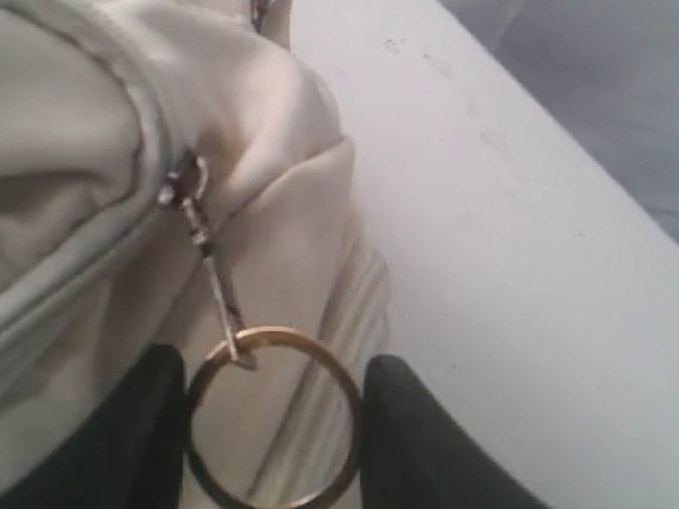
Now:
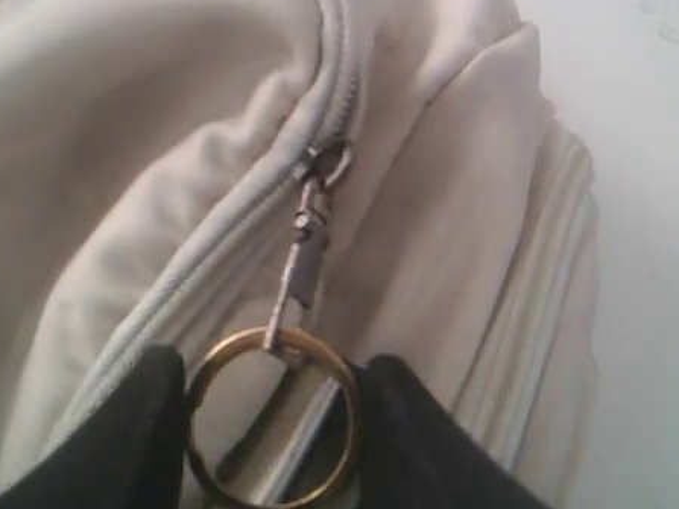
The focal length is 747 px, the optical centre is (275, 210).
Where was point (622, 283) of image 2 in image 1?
[427, 374]
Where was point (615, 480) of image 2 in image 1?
out of view
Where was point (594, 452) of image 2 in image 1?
out of view
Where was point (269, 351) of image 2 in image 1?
moved
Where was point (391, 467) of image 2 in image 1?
on the gripper
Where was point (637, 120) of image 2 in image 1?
[454, 217]
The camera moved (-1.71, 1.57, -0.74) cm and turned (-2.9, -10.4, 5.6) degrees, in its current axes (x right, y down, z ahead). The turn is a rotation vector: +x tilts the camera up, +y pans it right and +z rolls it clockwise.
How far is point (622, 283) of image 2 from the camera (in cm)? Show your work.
Match in image 1: (427, 374)
Lens distortion: small
With the camera's turn undone = (427, 374) rotated by (2.9, 10.4, -5.6) degrees = (587, 320)
Disparity in y = 320 − 283 = 37 px
Pixels from centre = 320 − 210 = 110 px
Depth = (focal length × move down − pixels from centre × move ahead) / disparity = (747 × 1.57 − 110 × (-0.74)) / 37 = (1172.79 − (-81.4)) / 37 = 1254.19 / 37 = 33.9 cm
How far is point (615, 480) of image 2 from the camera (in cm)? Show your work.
Match in image 1: out of view, so can't triangulate
Depth by eye ≈ 31.3 cm
